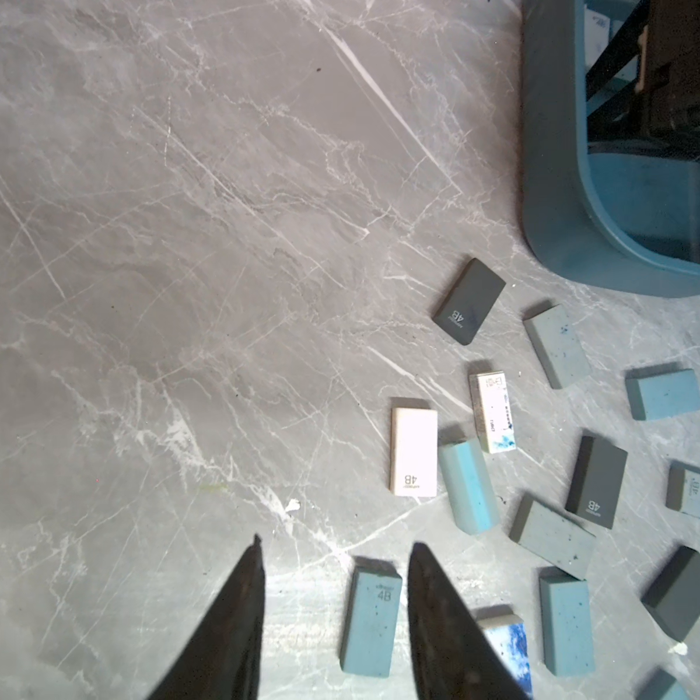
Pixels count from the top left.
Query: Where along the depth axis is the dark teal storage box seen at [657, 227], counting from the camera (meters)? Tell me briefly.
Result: It's 0.271 m away.
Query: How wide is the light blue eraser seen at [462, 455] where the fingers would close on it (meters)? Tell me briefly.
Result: About 0.024 m, judging by the image.
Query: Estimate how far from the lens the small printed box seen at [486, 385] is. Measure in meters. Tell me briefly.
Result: About 0.224 m from the camera.
